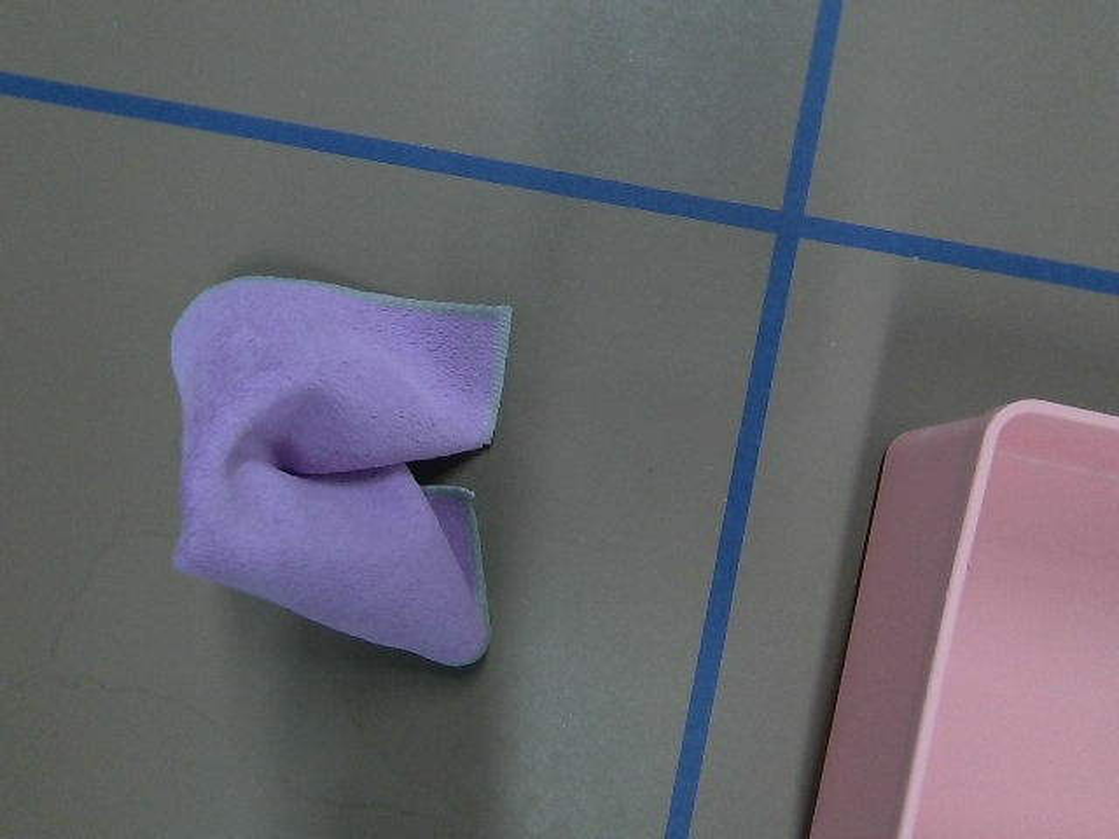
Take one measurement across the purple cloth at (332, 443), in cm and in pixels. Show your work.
True size ≈ 13.8 cm
Opposite edges: (321, 621), (343, 288)
Size in the image = sqrt((343 - 321)^2 + (621 - 288)^2) = 334 px
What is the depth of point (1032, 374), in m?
0.36
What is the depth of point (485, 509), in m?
0.36
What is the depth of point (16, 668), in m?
0.36
